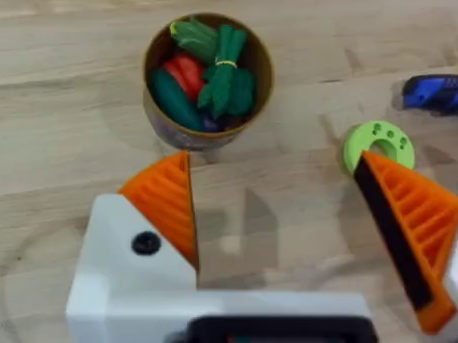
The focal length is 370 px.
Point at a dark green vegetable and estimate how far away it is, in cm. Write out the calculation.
Pixel: (170, 97)
Edges: (163, 111), (185, 95)
Apparent size = sqrt((185 - 163)^2 + (111 - 95)^2) = 27 px
Physical size ≈ 2.9 cm
Distance from the camera = focal length * physical size / apparent size = 370 * 2.9 / 27 = 39.7 cm
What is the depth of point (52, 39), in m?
0.441
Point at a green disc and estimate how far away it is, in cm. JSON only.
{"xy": [380, 133], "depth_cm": 44.6}
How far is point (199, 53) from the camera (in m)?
0.379
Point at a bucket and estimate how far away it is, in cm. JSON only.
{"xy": [185, 138], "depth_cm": 39.3}
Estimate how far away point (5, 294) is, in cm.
43.7
